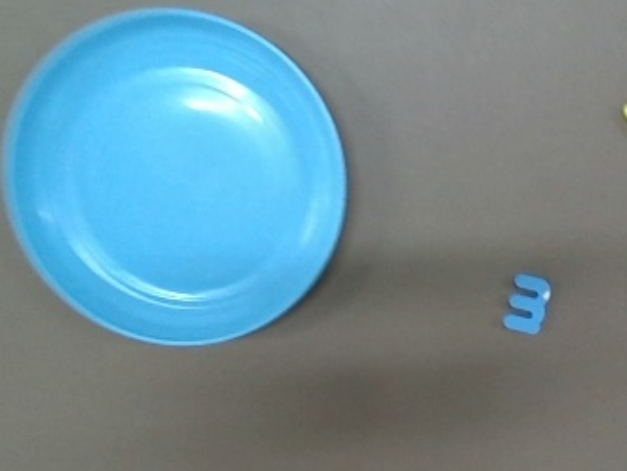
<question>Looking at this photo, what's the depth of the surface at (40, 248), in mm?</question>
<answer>468 mm</answer>
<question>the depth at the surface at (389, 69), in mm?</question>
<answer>449 mm</answer>
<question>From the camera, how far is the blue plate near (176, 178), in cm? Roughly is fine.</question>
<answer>47 cm</answer>
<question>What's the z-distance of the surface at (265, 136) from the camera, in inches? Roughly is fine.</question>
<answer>18 in</answer>
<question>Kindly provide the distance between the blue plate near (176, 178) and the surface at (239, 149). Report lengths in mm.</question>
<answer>43 mm</answer>
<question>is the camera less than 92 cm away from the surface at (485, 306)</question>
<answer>yes</answer>
